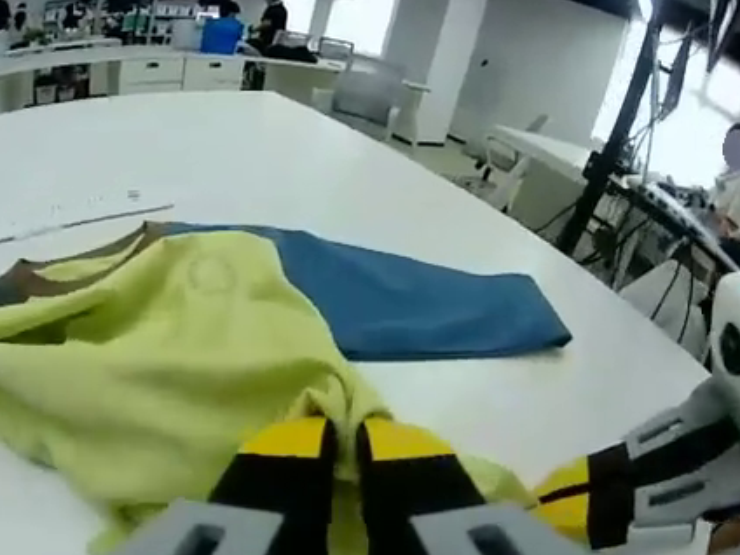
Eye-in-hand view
[request] Can you tell how far the white table at (273, 142) is from the camera in inches? Just the number.
[reply] 21.3
[request] distance camera the garment at (177, 351)
(in inches) Just the number.
[reply] 6.7
[request] What is the direct line distance between the spot at pixel (416, 391) and the garment at (177, 351) in inches? Just the number.
[reply] 5.6
[request] The spot at pixel (416, 391) or the spot at pixel (543, 27): which one is nearer the camera?
[reply] spot at pixel (416, 391)
[request] i need the depth for the spot at pixel (124, 121)
(in inches) Just the number.
[reply] 19.2
[request] is the spot at pixel (248, 51) closer than 200 in to the camera
[reply] yep
[request] Could you tell me how far apart the spot at pixel (248, 51) and the white table at (273, 142) really are in inches? Just the number.
[reply] 82.8
